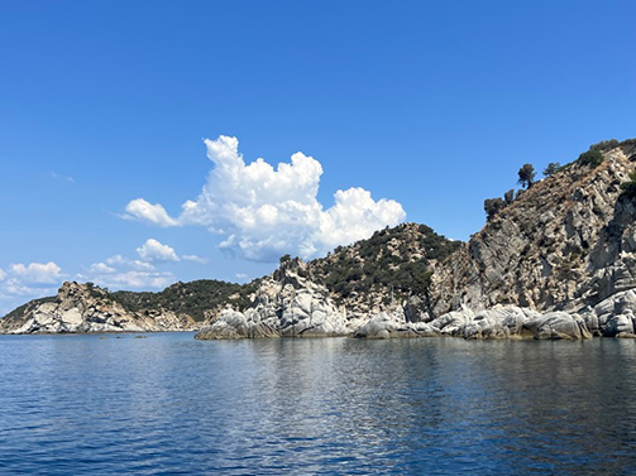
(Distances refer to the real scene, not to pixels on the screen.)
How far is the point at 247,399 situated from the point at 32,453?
55.0ft

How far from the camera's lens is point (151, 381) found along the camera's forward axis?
2043 inches

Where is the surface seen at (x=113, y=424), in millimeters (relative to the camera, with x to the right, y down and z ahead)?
(-11103, 10146, 31465)

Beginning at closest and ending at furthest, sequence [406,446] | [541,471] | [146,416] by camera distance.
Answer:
[541,471], [406,446], [146,416]

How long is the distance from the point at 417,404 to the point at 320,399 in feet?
22.5

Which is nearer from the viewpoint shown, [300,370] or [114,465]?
[114,465]

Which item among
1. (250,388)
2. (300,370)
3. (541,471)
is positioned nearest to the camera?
(541,471)

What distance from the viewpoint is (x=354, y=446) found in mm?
25963

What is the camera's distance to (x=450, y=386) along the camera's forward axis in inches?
1697

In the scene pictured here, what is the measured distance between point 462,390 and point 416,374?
11515 millimetres

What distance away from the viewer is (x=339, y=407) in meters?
36.4

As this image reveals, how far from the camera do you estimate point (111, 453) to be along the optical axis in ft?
81.9

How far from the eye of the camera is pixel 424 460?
23.4m

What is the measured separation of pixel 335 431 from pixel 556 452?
33.6 ft

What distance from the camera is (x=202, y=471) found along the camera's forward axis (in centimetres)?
2207

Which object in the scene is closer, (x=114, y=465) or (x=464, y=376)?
(x=114, y=465)

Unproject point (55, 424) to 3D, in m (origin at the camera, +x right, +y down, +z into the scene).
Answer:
(-14.44, 10.28, 31.75)

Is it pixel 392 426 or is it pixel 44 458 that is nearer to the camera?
pixel 44 458

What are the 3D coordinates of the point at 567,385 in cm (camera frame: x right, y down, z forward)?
(1686, 1004, 4062)

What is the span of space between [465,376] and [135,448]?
30.4m

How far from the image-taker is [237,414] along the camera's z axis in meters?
34.2

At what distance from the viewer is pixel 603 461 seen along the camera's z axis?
73.1ft

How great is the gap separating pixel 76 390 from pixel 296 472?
31.1 metres
